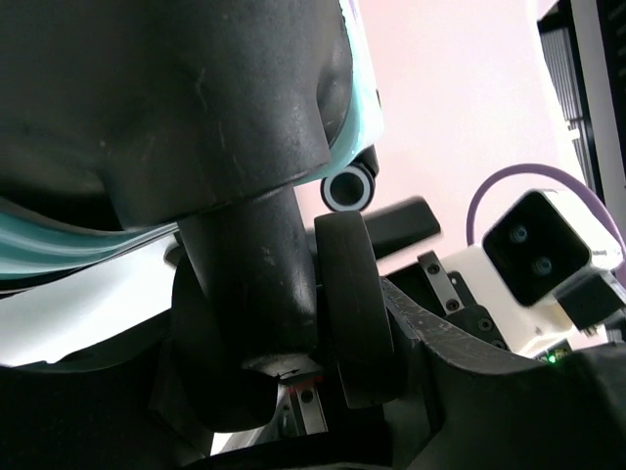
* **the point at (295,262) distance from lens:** 7.9 cm.
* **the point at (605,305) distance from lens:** 16.1 cm.
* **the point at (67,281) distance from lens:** 26.5 cm.
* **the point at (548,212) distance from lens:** 16.6 cm.
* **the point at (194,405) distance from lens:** 8.6 cm.
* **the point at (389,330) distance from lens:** 9.3 cm.
